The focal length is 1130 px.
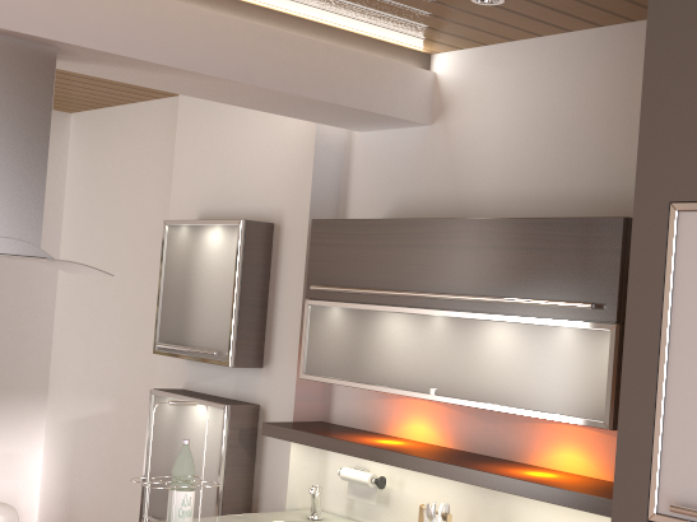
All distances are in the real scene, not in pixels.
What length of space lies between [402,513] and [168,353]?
1.33 meters

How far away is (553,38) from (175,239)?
1946mm

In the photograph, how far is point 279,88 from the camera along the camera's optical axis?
3762 millimetres

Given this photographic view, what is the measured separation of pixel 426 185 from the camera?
4.22 meters

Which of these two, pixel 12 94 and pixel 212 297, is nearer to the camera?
pixel 12 94

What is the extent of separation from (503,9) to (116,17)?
46.9 inches

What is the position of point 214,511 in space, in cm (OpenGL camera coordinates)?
(-54, -101, -455)

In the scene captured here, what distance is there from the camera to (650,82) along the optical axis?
9.16 feet

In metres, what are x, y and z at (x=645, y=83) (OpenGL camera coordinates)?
(0.73, 0.44, -2.80)

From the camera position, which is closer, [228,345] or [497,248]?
[497,248]

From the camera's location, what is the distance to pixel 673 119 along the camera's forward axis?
2732mm

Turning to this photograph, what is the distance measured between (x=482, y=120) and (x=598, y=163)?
1.80 ft

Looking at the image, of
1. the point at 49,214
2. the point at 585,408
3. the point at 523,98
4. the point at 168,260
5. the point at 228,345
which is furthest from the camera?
the point at 49,214

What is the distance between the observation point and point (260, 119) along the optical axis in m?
4.80

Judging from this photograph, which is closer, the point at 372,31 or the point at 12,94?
the point at 12,94

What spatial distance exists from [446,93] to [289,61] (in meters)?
0.68

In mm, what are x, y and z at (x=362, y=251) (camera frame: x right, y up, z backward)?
(49, 33, -3986)

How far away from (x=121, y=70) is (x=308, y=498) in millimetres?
1897

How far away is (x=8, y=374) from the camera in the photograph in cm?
625

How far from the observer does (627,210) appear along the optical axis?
3.53 metres

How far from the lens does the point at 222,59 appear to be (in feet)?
11.9

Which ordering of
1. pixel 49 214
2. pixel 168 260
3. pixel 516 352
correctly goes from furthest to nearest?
pixel 49 214, pixel 168 260, pixel 516 352

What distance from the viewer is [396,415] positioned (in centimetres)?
424
